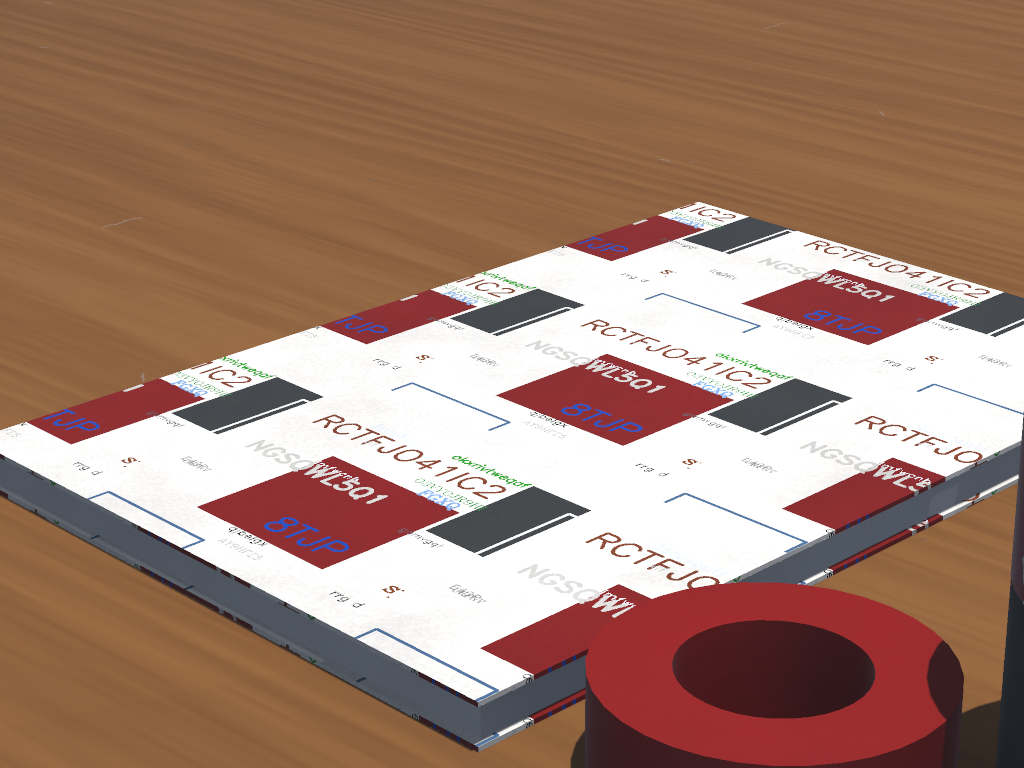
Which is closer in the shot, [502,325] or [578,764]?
[578,764]

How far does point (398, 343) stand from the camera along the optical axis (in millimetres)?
544

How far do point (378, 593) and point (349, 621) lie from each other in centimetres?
1.1

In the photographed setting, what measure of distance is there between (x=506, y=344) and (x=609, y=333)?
0.02m

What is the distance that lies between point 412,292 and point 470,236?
0.04 metres

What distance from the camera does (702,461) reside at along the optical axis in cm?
48.4

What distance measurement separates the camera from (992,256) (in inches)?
24.59

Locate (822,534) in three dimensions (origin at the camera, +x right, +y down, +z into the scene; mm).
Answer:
(57, 28, 453)

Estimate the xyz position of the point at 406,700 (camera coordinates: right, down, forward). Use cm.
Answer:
(-1.8, 5.3, 41.4)

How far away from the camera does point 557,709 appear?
1.351ft

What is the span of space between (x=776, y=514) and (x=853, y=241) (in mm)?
189

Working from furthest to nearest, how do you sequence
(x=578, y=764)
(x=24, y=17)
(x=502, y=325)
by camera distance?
(x=24, y=17), (x=502, y=325), (x=578, y=764)

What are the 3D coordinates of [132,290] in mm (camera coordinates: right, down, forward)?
(-94, -23, 604)

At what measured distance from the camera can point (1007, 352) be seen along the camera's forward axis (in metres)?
0.54

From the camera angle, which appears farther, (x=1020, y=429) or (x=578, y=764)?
(x=1020, y=429)

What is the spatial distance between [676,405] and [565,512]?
0.06 meters

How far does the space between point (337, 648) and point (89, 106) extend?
14.61 inches

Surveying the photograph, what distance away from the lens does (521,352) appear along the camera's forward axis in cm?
53.9

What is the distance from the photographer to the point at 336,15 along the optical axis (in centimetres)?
86.4

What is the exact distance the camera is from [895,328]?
551 mm

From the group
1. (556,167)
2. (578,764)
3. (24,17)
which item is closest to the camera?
(578,764)

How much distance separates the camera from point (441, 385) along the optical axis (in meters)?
0.52

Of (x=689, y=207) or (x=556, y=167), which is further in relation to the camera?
(x=556, y=167)
